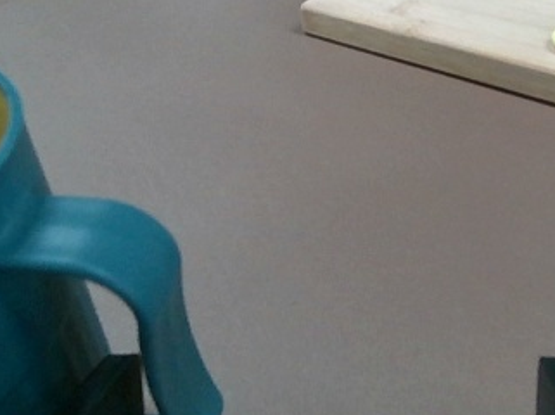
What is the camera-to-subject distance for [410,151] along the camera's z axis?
0.885 ft

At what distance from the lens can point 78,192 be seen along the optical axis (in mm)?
276

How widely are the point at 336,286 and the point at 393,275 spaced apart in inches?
0.74

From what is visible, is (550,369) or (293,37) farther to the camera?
(293,37)

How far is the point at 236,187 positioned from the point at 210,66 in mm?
102

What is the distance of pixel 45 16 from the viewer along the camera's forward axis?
1.355 ft

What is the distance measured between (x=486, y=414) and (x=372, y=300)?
0.051m

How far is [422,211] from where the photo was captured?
24.1 centimetres

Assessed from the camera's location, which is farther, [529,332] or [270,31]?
[270,31]

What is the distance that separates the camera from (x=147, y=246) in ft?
0.419

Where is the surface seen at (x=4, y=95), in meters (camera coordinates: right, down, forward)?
(-0.054, -0.023, 0.142)

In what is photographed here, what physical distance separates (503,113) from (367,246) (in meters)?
0.101

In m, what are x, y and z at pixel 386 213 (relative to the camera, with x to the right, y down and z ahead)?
(0.040, 0.002, 0.243)

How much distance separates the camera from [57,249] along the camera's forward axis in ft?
0.397

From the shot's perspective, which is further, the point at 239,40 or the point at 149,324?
the point at 239,40

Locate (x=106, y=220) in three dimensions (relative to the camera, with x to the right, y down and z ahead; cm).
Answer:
(-3.0, 0.2, 12.7)

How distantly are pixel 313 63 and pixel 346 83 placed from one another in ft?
0.094

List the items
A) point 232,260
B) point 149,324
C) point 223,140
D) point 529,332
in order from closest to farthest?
point 149,324 → point 529,332 → point 232,260 → point 223,140

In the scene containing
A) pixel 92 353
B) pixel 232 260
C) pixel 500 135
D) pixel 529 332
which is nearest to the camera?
pixel 92 353

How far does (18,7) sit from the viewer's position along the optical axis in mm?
429

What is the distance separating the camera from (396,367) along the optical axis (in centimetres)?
19.3

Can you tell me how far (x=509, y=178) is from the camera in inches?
9.78

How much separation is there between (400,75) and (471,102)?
0.042 m
